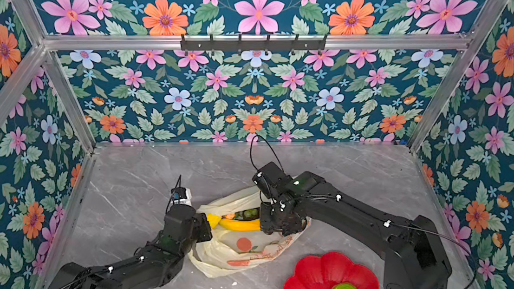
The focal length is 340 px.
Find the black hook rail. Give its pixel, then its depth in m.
(297, 43), 0.935 m
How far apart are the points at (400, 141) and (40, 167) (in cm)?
121.2
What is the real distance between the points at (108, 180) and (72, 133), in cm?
21.8
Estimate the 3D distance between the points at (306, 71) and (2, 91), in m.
0.82
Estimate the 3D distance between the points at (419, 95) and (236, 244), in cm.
76.5
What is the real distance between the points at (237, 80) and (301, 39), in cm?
23.2
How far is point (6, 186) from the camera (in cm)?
84.6
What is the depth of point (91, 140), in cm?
125.0
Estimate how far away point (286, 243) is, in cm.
89.8
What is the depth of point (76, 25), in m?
0.93
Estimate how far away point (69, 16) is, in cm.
90.4
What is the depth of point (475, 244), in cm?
97.0
